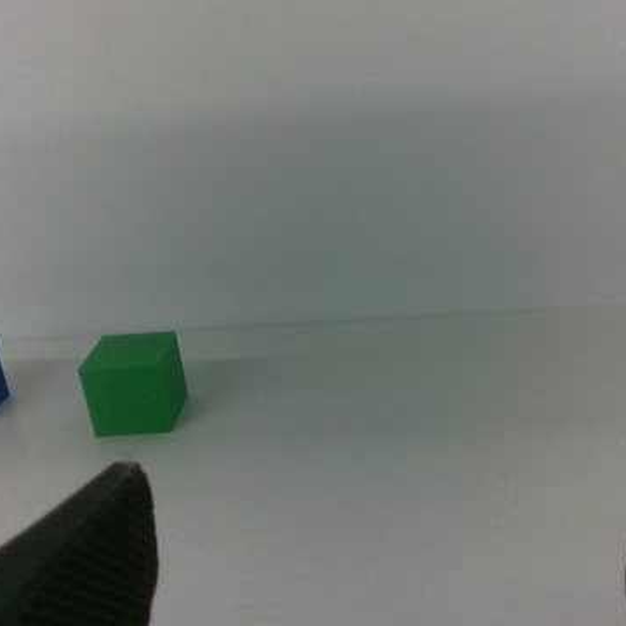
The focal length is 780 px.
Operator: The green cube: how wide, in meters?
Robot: approx. 0.068 meters
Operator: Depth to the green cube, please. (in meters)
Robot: approx. 0.499 meters
